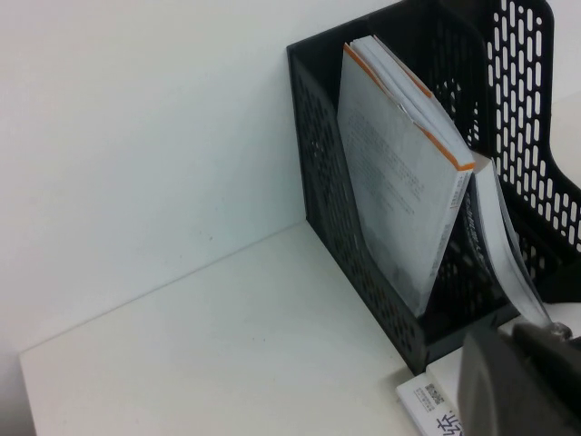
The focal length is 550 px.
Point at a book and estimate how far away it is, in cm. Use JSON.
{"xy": [410, 161], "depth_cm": 49.3}
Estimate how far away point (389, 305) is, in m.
0.578
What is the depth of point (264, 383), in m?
0.615
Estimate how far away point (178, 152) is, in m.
0.571
